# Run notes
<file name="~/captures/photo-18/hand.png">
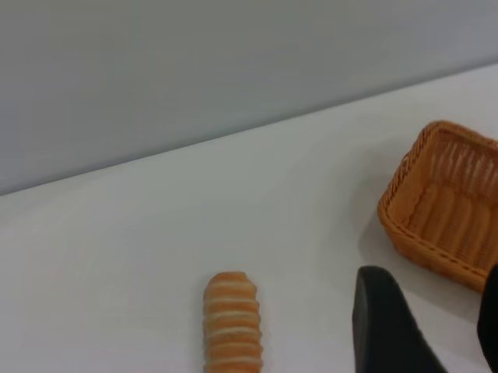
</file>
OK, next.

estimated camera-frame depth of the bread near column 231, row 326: 51 cm
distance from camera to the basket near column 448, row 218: 63 cm
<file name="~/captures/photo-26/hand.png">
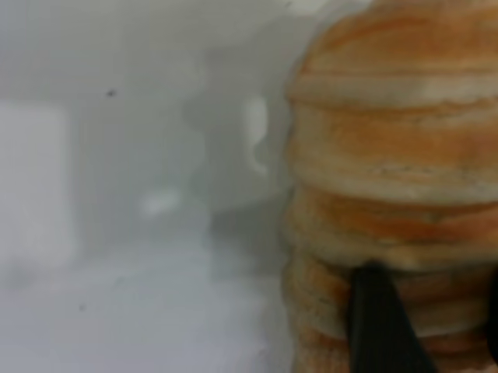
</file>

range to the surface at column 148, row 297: 15 cm
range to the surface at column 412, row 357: 8 cm
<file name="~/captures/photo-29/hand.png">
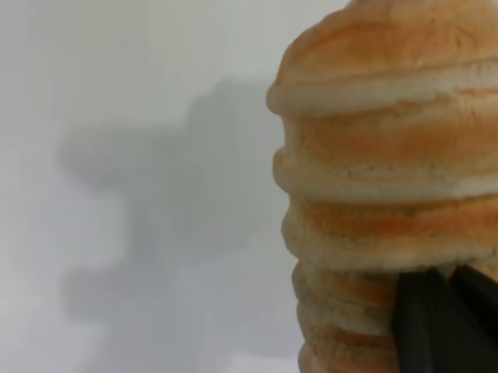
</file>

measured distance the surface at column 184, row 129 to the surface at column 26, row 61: 9 cm
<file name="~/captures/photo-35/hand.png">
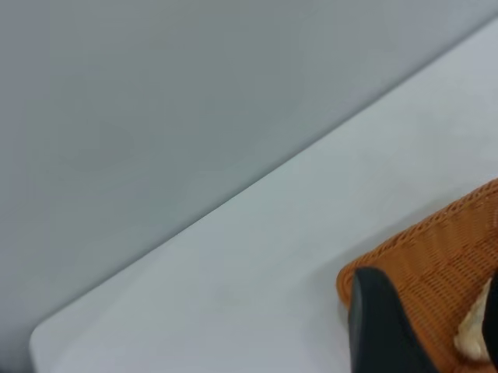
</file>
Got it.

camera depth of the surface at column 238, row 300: 75 cm
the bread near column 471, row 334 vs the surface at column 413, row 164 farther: the surface at column 413, row 164
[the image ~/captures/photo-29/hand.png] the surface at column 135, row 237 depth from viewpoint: 26 cm
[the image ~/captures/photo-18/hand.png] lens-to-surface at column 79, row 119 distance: 67 cm
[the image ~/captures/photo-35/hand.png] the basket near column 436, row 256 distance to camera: 67 cm
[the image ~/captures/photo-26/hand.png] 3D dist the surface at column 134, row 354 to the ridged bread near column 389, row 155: 10 cm
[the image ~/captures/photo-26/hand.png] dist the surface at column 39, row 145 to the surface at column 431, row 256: 11 cm
